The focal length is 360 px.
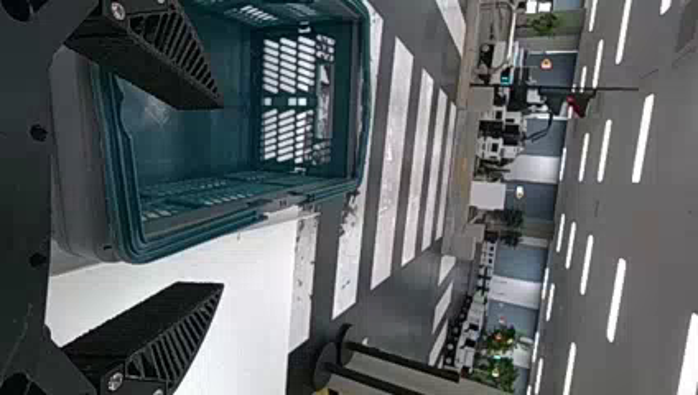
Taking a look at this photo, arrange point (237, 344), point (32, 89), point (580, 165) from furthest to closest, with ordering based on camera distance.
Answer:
point (580, 165) → point (237, 344) → point (32, 89)

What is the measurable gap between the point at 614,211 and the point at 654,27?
289.6 cm

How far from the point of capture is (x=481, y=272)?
14.588 m

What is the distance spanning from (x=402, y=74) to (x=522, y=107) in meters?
7.292

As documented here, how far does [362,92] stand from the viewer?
0.429 m

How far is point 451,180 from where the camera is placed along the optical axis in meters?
6.446

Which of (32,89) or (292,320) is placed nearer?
(32,89)

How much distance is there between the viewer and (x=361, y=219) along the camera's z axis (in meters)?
2.842

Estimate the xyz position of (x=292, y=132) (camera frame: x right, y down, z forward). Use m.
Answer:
(-0.073, -0.081, 0.459)

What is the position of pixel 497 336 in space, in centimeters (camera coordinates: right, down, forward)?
(417.9, 396.3, 997.4)

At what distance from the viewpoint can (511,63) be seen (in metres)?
6.554

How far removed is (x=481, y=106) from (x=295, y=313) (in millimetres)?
5507

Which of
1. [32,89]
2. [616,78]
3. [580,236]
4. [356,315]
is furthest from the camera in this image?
[580,236]

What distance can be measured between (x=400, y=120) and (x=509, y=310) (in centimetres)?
1345.6

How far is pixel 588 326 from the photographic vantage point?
658.1cm

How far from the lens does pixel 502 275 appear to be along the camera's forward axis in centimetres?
1445.2

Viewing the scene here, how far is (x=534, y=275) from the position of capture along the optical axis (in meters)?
13.979

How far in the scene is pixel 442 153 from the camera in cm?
537.3

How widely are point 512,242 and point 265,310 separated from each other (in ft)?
49.505

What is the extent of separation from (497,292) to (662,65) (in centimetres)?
1142.9

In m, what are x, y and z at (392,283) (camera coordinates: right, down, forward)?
(0.471, 0.958, 3.877)

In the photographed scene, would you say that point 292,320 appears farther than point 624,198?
No

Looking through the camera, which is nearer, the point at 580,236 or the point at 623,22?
the point at 623,22
